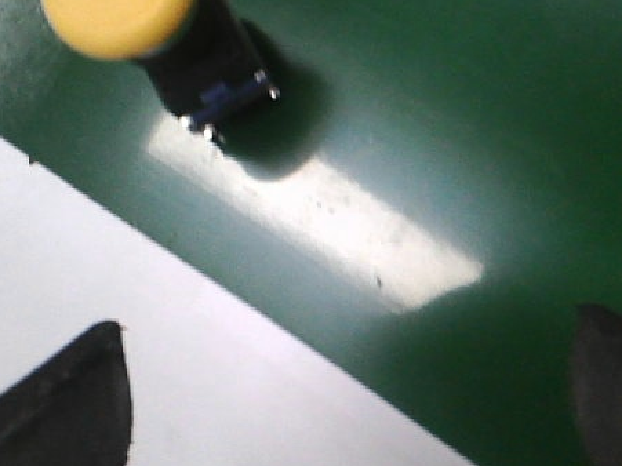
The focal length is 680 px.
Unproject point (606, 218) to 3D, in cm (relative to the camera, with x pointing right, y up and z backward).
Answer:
(8.7, 0.4, -19.7)

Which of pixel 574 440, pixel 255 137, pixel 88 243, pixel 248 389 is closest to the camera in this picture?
pixel 574 440

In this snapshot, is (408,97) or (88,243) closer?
(408,97)

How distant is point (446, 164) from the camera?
0.208 meters

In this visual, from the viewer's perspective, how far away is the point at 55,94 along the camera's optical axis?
239 millimetres

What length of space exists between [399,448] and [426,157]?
125mm

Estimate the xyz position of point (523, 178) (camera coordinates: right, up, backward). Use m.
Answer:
(0.064, 0.016, -0.203)

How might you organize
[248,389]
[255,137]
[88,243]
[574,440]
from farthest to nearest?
[88,243], [248,389], [255,137], [574,440]

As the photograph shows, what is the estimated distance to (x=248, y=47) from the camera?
19.3 centimetres

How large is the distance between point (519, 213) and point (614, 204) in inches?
1.07

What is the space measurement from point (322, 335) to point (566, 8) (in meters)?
0.126

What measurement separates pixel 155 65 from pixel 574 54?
0.124 meters

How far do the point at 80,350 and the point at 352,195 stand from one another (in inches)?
4.83

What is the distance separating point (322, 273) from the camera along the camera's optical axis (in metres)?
0.214

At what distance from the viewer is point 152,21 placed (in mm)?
134

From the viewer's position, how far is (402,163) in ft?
0.693

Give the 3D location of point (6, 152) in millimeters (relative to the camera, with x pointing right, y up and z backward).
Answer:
(-140, 38, -321)

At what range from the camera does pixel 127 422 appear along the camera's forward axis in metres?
0.118

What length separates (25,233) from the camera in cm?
31.5

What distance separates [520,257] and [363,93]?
2.79 inches

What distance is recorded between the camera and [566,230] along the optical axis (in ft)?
0.652

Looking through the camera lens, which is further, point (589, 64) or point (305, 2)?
point (305, 2)
